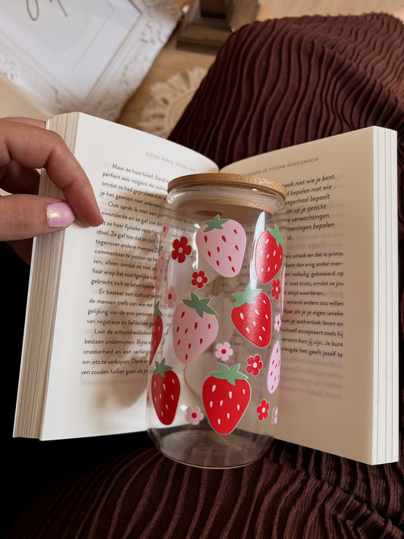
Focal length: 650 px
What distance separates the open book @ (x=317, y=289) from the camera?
38.2 cm
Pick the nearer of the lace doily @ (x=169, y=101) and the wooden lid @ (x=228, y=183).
the wooden lid
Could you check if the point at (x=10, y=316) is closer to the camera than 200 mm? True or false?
false
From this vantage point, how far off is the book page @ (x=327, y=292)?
37.6 cm
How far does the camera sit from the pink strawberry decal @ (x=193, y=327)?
35.9 cm
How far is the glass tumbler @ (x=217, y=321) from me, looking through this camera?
36.2 cm
